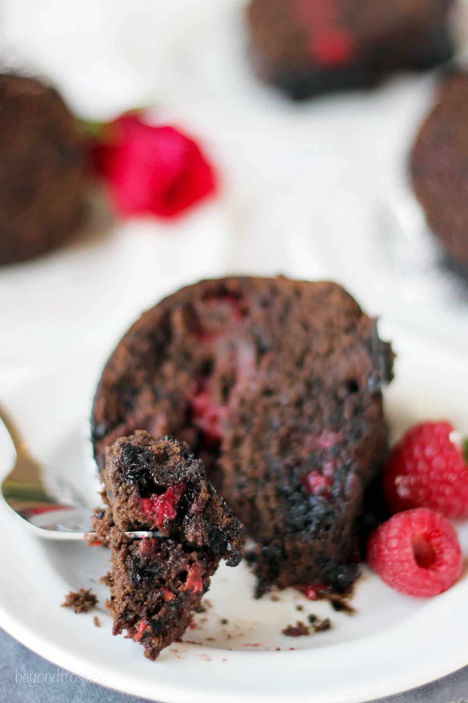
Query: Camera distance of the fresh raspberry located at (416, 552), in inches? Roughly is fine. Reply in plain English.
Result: In camera coordinates, the fresh raspberry located at (416, 552) has a depth of 10in.
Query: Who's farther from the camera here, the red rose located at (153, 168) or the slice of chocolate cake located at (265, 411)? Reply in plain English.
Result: Of the red rose located at (153, 168) and the slice of chocolate cake located at (265, 411), the one sitting further away is the red rose.
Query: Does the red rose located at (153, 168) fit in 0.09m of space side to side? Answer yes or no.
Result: Yes.
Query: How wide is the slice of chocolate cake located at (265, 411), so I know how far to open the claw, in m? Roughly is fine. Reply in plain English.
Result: The breadth of the slice of chocolate cake located at (265, 411) is about 0.07m.
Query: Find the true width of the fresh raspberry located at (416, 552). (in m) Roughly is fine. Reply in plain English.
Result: The fresh raspberry located at (416, 552) is approximately 0.02m in width.
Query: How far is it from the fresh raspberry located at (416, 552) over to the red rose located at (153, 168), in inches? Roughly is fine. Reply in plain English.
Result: From the fresh raspberry located at (416, 552) to the red rose located at (153, 168) it is 8in.
